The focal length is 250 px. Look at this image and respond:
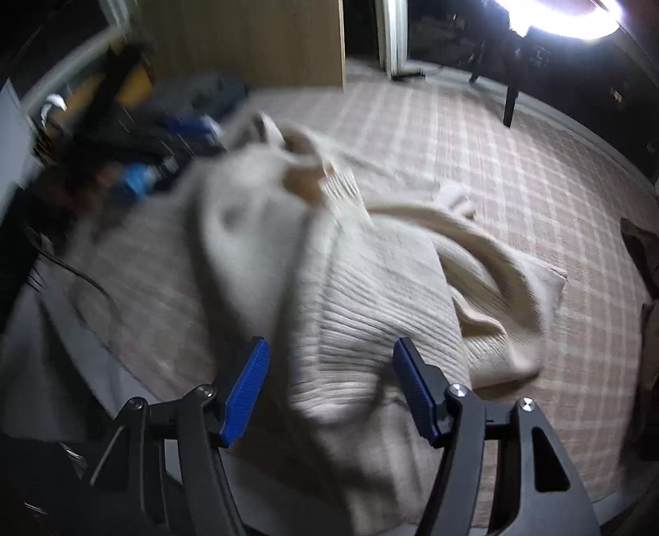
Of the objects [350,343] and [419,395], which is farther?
[350,343]

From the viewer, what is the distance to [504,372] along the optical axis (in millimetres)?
128

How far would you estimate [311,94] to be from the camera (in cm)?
40.9

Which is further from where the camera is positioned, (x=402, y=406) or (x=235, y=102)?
(x=235, y=102)

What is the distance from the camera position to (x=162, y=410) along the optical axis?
6.3cm

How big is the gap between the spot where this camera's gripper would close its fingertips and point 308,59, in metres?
0.490

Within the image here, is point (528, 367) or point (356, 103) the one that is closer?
point (528, 367)

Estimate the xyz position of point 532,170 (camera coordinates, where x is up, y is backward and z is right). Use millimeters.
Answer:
(161, -272, 320)

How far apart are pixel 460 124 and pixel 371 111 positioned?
6.13 inches

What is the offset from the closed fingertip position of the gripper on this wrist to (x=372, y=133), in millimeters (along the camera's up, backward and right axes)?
(246, -204, 66)

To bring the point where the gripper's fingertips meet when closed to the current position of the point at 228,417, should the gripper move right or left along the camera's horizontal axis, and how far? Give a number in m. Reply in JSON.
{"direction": "left", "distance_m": 0.031}

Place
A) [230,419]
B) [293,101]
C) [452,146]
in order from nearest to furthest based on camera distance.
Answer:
[230,419], [452,146], [293,101]

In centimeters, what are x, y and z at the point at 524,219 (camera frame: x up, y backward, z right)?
(6.7, -23.9, 24.6)

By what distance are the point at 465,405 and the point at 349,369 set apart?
0.058m

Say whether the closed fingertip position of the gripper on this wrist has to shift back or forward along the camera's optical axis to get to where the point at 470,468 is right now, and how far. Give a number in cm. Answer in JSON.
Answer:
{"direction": "back", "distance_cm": 8.9}

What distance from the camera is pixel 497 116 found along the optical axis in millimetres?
338

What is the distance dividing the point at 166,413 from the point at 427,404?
0.284 ft

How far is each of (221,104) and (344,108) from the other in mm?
216

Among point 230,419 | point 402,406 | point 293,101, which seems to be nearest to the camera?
point 230,419

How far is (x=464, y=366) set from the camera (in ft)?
0.361

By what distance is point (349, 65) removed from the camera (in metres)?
0.462

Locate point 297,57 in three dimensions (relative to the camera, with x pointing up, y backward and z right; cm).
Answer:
(40.9, -34.7, -5.7)

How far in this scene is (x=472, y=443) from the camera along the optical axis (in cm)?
4.7

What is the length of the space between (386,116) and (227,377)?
424 millimetres

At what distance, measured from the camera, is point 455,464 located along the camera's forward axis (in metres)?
0.042

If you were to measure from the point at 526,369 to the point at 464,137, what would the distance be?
1.132 ft

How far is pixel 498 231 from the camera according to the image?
0.238m
